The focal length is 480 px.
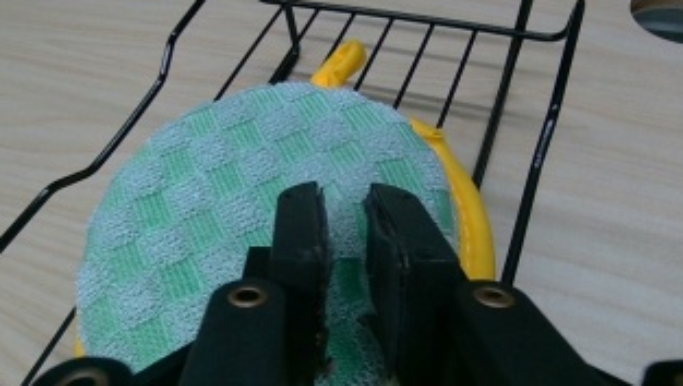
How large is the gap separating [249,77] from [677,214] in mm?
195

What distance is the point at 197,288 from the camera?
97mm

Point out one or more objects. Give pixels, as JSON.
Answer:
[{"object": "yellow plate", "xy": [468, 227]}, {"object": "black wire rack", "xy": [169, 53]}]

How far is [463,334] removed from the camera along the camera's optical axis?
0.216ft

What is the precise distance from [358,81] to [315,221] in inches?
6.36

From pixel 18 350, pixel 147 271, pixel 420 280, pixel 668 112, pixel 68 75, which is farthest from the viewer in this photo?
pixel 68 75

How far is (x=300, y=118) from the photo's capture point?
127mm

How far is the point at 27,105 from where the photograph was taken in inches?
10.16

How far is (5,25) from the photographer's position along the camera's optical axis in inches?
12.15

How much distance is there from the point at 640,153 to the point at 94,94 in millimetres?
266

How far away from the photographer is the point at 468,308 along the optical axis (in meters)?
0.067

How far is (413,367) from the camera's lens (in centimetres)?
7.6

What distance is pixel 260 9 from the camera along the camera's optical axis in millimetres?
279

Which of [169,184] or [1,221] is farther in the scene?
[1,221]

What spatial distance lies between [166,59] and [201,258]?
116 mm

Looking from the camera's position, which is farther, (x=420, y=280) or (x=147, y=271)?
(x=147, y=271)

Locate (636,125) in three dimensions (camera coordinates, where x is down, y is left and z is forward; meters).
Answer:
(-0.028, -0.121, 0.205)

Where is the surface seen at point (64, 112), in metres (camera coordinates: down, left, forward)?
(-0.045, 0.154, 0.251)
